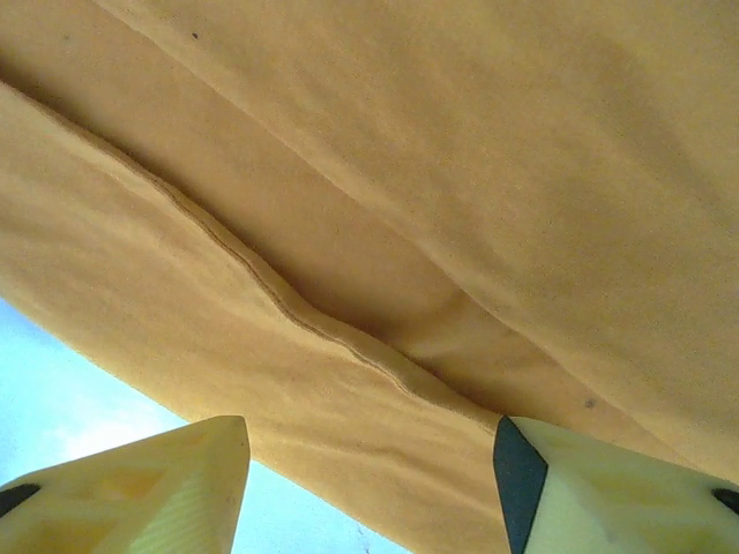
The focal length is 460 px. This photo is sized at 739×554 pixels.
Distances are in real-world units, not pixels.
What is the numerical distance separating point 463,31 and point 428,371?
9.5cm

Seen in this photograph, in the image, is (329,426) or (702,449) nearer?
(702,449)

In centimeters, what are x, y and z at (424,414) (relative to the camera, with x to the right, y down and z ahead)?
(1.9, 4.5, 14.9)

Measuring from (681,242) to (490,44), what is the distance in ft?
0.208

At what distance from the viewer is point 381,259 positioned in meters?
0.129

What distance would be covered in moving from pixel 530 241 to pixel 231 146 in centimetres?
8.3

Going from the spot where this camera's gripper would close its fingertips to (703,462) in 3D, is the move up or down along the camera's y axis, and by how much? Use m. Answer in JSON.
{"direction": "down", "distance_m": 0.022}

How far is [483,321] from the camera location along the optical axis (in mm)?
130

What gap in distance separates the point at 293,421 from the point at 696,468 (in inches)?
5.19

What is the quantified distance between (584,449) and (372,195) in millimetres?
76

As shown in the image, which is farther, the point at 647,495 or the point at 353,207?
the point at 353,207

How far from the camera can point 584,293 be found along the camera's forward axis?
0.117 m

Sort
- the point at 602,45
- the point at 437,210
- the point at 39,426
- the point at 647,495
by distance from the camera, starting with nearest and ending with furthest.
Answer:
the point at 647,495
the point at 602,45
the point at 437,210
the point at 39,426

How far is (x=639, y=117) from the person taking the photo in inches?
3.71

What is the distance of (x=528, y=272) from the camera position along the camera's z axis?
4.68 inches

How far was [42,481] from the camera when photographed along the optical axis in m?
0.064

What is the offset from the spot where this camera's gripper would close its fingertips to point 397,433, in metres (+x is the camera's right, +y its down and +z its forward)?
(0.009, 0.022, 0.067)

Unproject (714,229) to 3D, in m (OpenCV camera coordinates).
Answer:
(0.078, -0.011, 0.101)

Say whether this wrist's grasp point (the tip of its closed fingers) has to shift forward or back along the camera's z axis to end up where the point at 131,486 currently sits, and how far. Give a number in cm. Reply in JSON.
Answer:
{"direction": "back", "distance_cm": 2.3}

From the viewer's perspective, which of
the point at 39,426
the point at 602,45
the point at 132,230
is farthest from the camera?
the point at 39,426

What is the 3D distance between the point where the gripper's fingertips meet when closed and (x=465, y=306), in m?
0.051

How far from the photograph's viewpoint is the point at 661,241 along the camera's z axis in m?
0.106

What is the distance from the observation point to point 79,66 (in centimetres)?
12.4

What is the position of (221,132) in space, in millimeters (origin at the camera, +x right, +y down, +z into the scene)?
(-40, -39, 123)

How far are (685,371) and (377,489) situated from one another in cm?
11.7

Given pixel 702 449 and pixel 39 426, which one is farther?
pixel 39 426

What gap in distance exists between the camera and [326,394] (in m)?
0.158
